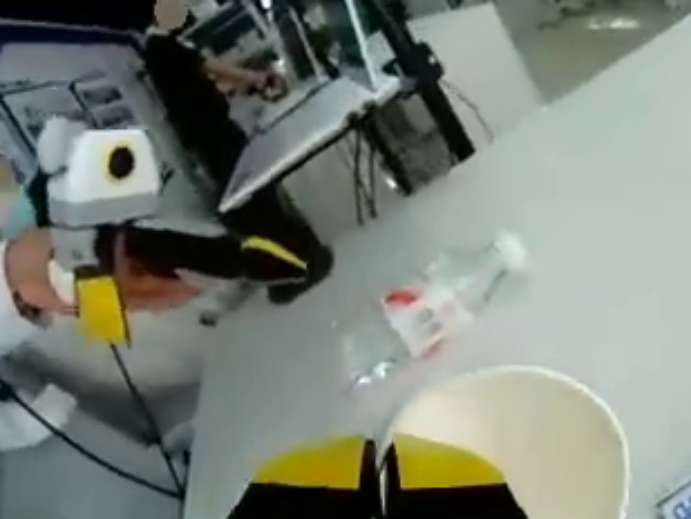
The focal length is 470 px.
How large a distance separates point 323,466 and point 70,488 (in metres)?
0.36

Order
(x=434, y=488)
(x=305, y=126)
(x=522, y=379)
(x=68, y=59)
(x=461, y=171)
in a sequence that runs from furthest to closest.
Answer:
(x=68, y=59) → (x=305, y=126) → (x=461, y=171) → (x=522, y=379) → (x=434, y=488)

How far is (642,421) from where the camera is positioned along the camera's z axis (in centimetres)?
21.1

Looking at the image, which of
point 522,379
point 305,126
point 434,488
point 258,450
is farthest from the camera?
point 305,126

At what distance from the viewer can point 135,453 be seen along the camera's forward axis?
39.7cm

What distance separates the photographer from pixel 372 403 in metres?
0.36

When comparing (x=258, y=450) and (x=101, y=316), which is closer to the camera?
(x=101, y=316)

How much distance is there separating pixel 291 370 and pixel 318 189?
5.147 ft

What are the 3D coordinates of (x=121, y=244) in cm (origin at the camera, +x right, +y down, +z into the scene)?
(-16.6, -0.8, 32.4)

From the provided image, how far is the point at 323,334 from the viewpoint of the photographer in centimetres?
47.7

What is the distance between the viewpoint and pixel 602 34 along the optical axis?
9.284ft

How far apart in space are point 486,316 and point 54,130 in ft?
1.16

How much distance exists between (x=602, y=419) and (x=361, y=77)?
22.35 inches

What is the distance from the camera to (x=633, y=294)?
283 millimetres

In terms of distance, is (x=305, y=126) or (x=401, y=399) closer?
(x=401, y=399)

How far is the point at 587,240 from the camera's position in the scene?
1.158ft

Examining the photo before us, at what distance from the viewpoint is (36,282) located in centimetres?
30.5

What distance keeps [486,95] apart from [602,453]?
76.58 inches

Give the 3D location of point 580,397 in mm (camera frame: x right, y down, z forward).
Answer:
(61, 38, 111)

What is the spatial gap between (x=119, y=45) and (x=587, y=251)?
5.16 m

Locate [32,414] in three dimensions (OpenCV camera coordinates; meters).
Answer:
(-0.272, 0.140, 0.330)

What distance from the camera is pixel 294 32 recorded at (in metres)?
1.37

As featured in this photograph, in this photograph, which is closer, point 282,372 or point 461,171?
point 282,372
